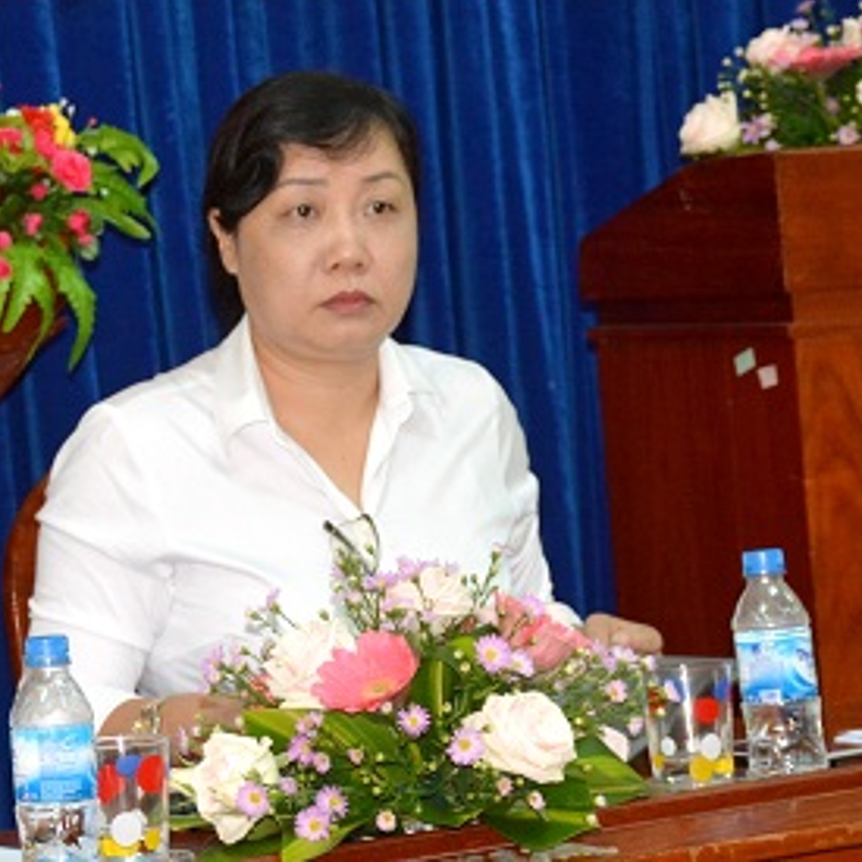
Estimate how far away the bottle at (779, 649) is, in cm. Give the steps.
Endpoints: (762, 548), (789, 774)
Physical size ~ 16.8 cm
Size in pixels = sqrt((789 - 762)**2 + (774 - 548)**2) = 228 px
Focal length ~ 3830 px
Depth = focal length * physical size / size in pixels = 3830 * 16.8 / 228 = 282.2 cm
